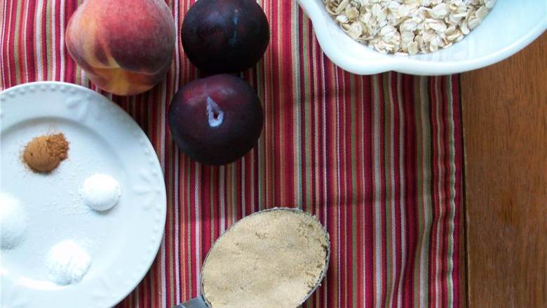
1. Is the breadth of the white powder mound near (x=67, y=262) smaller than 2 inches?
yes
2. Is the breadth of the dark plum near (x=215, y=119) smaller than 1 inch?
no
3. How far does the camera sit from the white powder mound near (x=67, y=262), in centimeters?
about 58.7 centimeters
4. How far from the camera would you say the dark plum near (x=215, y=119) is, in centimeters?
about 55.2 centimeters
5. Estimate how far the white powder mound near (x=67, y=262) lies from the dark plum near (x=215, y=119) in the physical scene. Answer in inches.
about 5.7 inches
